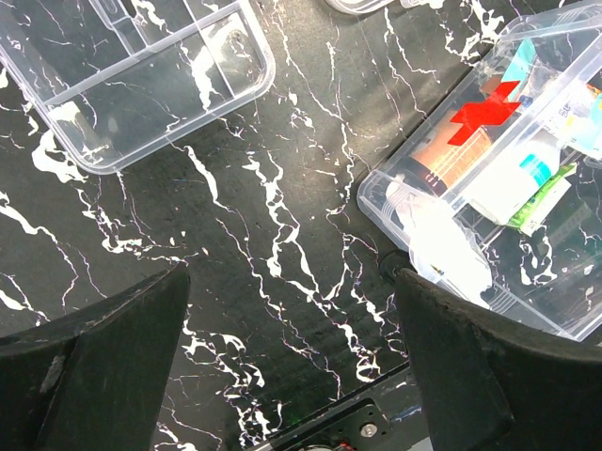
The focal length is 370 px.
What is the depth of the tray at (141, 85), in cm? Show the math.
True size ≈ 16.7 cm
Opposite edges: (20, 87), (270, 87)
Size in pixels = 270 - 20 = 250 px
Distance = focal length × true size / size in pixels = 370 × 16.7 / 250 = 24.7 cm
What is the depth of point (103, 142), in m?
0.276
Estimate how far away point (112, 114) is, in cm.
27.0
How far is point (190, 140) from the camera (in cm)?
28.7
